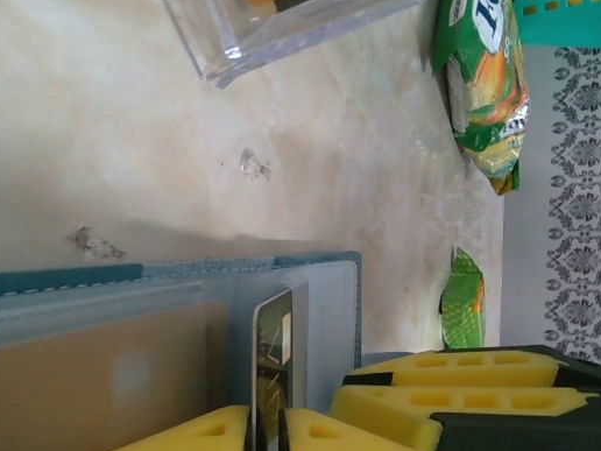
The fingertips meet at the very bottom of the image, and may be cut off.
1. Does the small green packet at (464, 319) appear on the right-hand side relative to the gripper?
yes
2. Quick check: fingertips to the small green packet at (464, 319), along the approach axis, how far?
16.8 centimeters
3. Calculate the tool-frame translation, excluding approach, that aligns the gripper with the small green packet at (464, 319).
right 12.1 centimeters, down 8.2 centimeters
